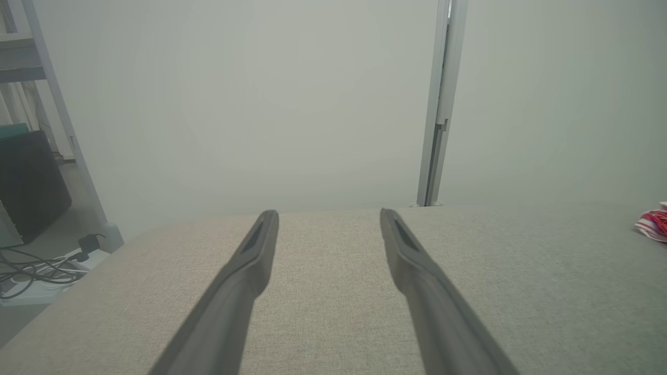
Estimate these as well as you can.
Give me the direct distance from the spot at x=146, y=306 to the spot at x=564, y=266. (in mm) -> Between the spot at x=146, y=306 and the spot at x=564, y=266, the distance is 513 millimetres.
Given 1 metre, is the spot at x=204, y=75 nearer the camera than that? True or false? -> true
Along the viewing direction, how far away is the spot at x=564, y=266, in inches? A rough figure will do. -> The distance from the camera to the spot at x=564, y=266 is 12 inches.
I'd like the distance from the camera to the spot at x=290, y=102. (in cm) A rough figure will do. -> From the lens, the spot at x=290, y=102 is about 68 centimetres away.
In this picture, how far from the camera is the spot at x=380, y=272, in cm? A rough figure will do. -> Measured from the camera, the spot at x=380, y=272 is 32 centimetres away.
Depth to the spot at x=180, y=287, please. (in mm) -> Seen from the camera, the spot at x=180, y=287 lies at a depth of 314 millimetres.
